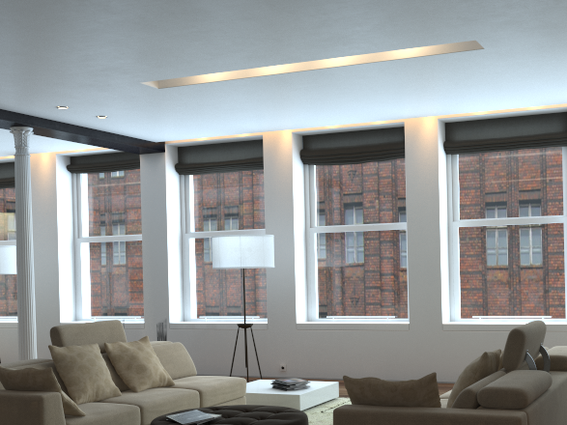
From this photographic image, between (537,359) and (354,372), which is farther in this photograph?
(354,372)

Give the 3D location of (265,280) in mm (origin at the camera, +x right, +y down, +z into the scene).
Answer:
(-232, 873, 10979)

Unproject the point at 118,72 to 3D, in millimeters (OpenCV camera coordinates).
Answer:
(-1360, -1149, 7334)

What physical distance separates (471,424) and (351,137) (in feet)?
21.8

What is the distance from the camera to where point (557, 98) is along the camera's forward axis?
28.1ft

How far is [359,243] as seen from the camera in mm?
10412

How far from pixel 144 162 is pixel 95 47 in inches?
197

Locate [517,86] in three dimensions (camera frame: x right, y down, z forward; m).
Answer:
(2.19, -1.18, 8.00)

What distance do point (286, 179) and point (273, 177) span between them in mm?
177

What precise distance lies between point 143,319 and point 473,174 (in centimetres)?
492

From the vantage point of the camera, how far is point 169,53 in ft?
22.0

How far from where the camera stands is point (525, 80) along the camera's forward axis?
305 inches

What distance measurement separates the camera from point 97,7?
5556mm

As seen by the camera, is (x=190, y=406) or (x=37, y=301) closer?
(x=190, y=406)

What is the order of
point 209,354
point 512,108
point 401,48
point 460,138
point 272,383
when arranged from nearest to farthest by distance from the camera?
point 401,48
point 272,383
point 512,108
point 460,138
point 209,354

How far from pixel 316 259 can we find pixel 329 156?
128 centimetres

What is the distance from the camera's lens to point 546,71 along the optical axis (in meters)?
7.41

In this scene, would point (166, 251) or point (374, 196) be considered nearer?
point (374, 196)

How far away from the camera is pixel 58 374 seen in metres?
6.37

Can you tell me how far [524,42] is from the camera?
6.42 metres

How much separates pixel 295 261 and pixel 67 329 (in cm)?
417

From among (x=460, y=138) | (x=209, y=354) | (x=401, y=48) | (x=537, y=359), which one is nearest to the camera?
(x=537, y=359)

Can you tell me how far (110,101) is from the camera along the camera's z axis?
8.54 m
